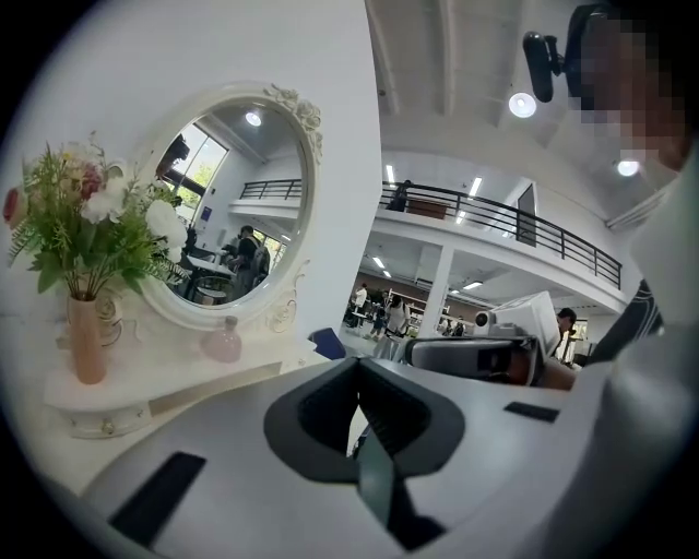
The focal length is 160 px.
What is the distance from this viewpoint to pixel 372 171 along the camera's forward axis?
40.81 inches

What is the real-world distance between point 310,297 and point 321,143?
62.0 cm

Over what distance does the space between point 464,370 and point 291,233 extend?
579 millimetres

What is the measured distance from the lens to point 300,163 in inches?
18.40

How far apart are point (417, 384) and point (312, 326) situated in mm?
869

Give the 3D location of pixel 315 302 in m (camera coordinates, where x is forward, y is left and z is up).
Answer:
(0.814, 0.180, -0.126)

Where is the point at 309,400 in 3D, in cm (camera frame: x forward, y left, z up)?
(6.1, 1.8, -5.3)

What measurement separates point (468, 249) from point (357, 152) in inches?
100.32

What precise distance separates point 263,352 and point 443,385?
20.60 inches

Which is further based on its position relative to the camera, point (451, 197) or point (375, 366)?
point (451, 197)

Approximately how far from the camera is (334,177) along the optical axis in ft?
2.06

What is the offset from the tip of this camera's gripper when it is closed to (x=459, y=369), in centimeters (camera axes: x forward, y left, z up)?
(0.1, -8.1, -2.2)

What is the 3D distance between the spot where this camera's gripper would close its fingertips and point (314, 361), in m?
0.66

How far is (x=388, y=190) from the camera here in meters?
3.21

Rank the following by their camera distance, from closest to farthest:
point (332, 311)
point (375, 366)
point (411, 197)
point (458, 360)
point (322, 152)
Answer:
point (375, 366) → point (458, 360) → point (322, 152) → point (332, 311) → point (411, 197)

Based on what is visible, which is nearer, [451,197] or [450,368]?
[450,368]

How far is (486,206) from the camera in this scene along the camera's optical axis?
110.05 inches

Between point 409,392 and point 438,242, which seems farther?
point 438,242

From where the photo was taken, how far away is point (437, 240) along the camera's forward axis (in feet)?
8.42

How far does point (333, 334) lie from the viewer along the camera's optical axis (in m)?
1.09

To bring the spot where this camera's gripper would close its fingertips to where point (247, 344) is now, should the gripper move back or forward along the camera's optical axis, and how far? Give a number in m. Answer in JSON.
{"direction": "forward", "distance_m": 0.320}

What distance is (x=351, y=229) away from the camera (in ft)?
3.20

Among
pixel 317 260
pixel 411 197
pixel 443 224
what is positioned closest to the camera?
pixel 317 260

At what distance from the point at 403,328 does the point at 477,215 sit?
2.84 m

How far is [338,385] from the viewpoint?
80mm

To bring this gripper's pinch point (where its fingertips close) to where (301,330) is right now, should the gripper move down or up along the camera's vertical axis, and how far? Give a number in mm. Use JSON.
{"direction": "down", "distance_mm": 201}

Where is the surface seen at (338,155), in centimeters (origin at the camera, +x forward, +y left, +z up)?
(59.4, 5.3, 51.1)
